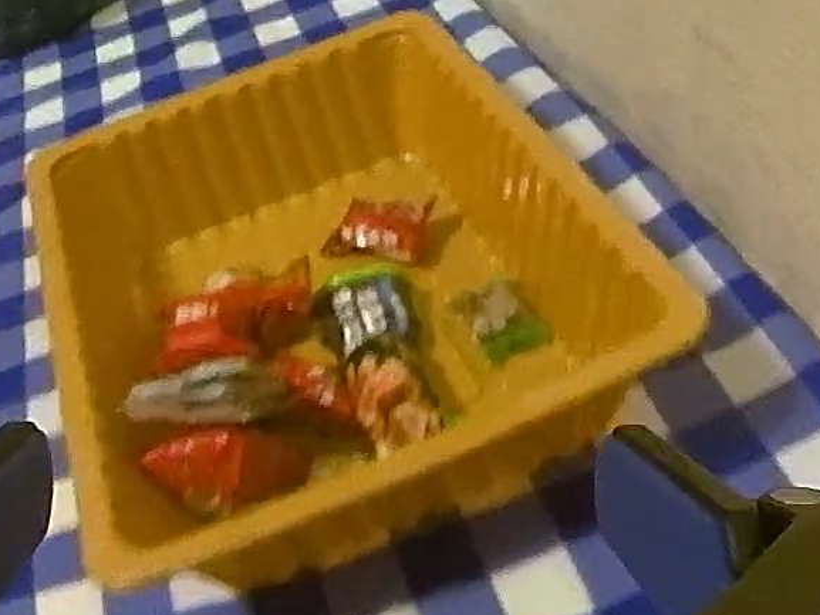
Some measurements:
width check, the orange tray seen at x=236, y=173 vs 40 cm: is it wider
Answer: No
